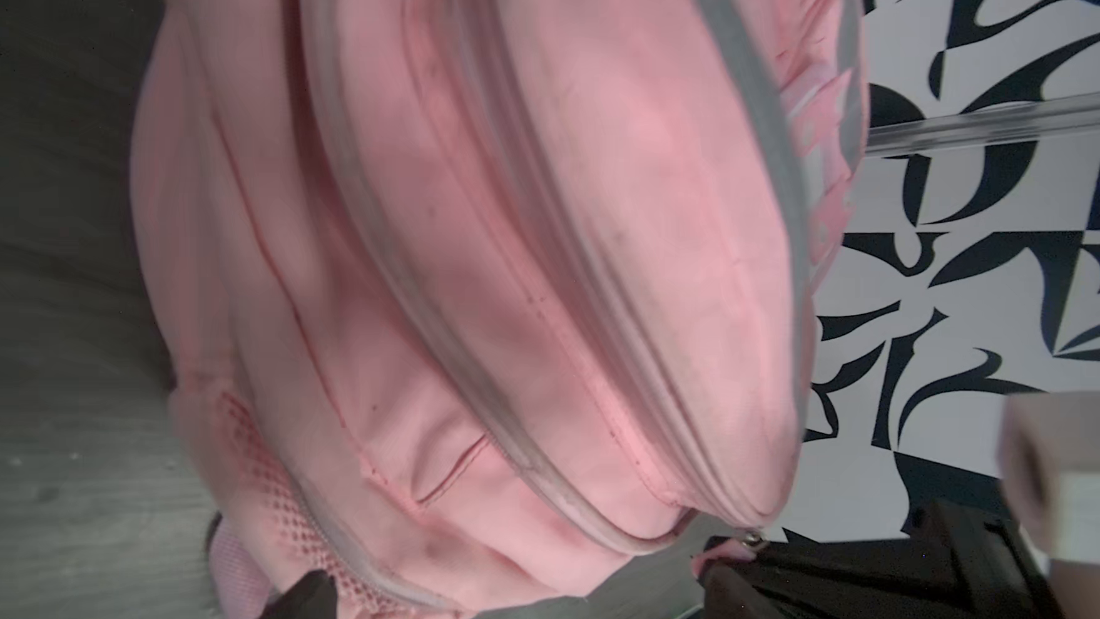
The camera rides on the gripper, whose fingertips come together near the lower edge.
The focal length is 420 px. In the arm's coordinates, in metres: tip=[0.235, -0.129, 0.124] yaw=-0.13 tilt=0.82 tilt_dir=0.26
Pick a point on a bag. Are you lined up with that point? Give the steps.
Bag: pixel (493, 219)
Going straight down, the gripper lands at: (424, 534)
Offset right in the image ≈ 0.005 m
Offset up in the image ≈ 0.078 m
Image right, in the arm's axes = (cos(yaw), sin(yaw)) = (cos(-0.13), sin(-0.13)) = (0.992, -0.130)
Image up, in the arm's axes = (-sin(yaw), cos(yaw)) = (0.130, 0.992)
Move = offset right × image right + offset up × image up = 0.005 × (0.992, -0.130) + 0.078 × (0.130, 0.992) = (0.015, 0.077) m
New position = tip + move = (0.235, -0.129) + (0.015, 0.077) = (0.250, -0.052) m
Distance to move = √(0.015² + 0.077²) = 0.078 m
Lined up (within 0.02 m)? 0.078 ≥ 0.02, so no
